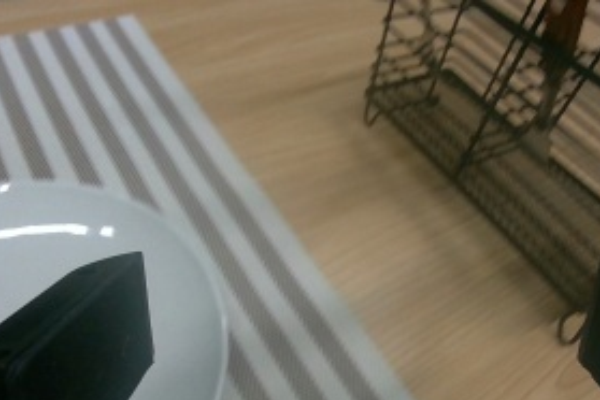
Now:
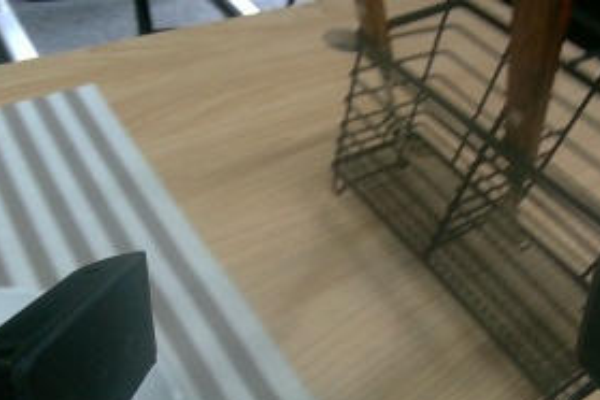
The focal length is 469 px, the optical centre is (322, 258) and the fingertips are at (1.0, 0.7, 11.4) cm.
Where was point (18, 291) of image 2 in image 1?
[59, 185]
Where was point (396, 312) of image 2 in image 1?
[424, 232]
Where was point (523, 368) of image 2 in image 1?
[553, 283]
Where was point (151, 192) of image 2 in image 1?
[189, 113]
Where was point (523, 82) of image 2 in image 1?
out of view
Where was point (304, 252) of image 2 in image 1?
[335, 174]
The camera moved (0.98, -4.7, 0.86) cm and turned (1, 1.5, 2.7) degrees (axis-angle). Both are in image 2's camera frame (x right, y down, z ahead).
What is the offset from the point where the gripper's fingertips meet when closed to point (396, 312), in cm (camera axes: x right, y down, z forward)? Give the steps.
Same point in image 1: (424, 232)
Lens distortion: small
Corrected for the turn = (424, 232) rotated by (-1, -1.5, -2.7) degrees = (410, 236)
Parallax in y = 236 − 312 = -76 px
Pixels from centre = 236 − 258 = -22 px
Depth = (focal length × move down − pixels from centre × move ahead) / parallax = (469 × (-4.7) − (-22) × 0.86) / (-76) = (-2204.3 − (-18.92)) / (-76) = -2185.38 / (-76) = 28.8 cm
Right of the camera = (x − centre x) × depth / focal length = (396 − 322) × 28.8 / 469 = 4.5 cm
Down from the camera = (y − centre y) × depth / focal length = (312 − 258) × 28.8 / 469 = 3.3 cm
Offset = (right, down, depth) − fingertips = (4.5, 3.3, 28.8) − (1.0, 0.7, 11.4) = (3.5, 2.6, 17.4) cm
If I closed now, would that point be between the fingertips? no
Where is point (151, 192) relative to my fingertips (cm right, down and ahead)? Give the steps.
Same point in image 1: (189, 113)
Lens distortion: small
Corrected for the turn = (189, 113) rotated by (-1, -1.5, -2.7) degrees = (170, 128)
Parallax in y = 128 − 192 = -64 px
Pixels from centre = 128 − 258 = -130 px
Depth = (focal length × move down − pixels from centre × move ahead) / parallax = (469 × (-4.7) − (-130) × 0.86) / (-64) = (-2204.3 − (-111.8)) / (-64) = -2092.5 / (-64) = 32.7 cm
Right of the camera = (x − centre x) × depth / focal length = (151 − 322) × 32.7 / 469 = -11.9 cm
Down from the camera = (y − centre y) × depth / focal length = (192 − 258) × 32.7 / 469 = -4.6 cm
Offset = (right, down, depth) − fingertips = (-11.9, -4.6, 32.7) − (1.0, 0.7, 11.4) = (-12.9, -5.3, 21.3) cm
If I closed now, would that point be between the fingertips? no
